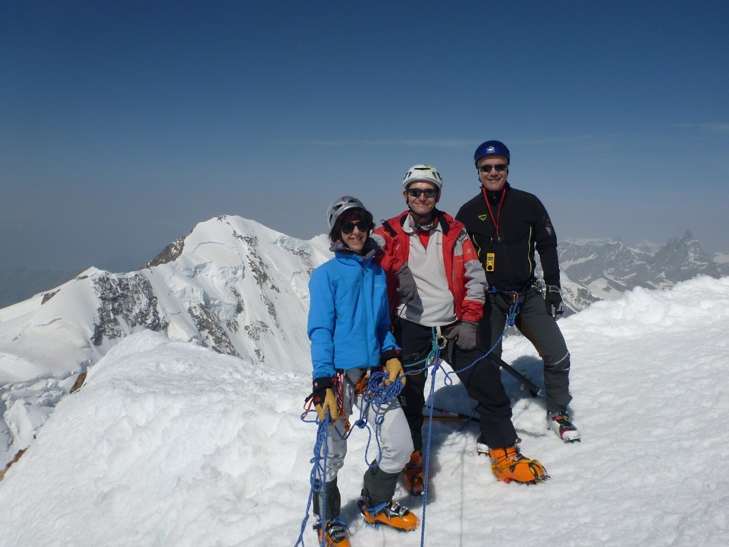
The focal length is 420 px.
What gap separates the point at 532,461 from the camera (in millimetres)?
4833

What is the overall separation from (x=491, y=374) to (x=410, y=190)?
235cm

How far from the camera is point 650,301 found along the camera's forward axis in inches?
388

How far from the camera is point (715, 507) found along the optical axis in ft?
11.7

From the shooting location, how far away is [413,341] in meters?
4.91

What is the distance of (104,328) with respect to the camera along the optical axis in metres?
75.6

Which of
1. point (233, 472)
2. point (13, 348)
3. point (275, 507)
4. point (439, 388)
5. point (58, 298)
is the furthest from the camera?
point (58, 298)

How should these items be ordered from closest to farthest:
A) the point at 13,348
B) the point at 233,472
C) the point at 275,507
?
the point at 275,507, the point at 233,472, the point at 13,348

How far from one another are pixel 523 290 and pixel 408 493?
2979 mm

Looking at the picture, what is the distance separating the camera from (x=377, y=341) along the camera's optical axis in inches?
174

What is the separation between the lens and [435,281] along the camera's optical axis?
481cm

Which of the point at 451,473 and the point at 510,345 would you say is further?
the point at 510,345

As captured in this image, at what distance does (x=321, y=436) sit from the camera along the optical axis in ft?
13.9

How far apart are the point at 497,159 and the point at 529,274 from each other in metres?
1.58

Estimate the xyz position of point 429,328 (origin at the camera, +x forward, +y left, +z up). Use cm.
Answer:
(491, -76, -64)

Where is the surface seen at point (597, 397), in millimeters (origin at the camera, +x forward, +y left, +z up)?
(6515, -3663, -1938)

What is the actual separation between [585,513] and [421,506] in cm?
177

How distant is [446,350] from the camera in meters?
5.07

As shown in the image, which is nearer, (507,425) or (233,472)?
(507,425)

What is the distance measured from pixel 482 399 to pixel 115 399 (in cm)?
722

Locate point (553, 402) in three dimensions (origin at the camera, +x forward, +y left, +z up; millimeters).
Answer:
(5778, -2633, -1789)

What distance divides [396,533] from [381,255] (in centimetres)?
296

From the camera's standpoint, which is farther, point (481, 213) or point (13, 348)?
point (13, 348)
